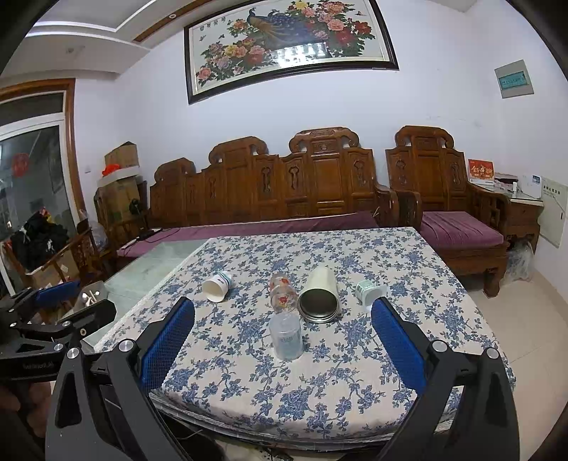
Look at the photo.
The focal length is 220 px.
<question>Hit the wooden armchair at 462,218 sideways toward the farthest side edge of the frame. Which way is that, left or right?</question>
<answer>left</answer>
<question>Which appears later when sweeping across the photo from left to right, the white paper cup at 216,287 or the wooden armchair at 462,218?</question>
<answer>the wooden armchair</answer>
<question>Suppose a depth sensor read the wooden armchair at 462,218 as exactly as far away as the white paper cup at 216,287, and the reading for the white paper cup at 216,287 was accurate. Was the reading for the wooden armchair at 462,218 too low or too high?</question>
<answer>too low</answer>
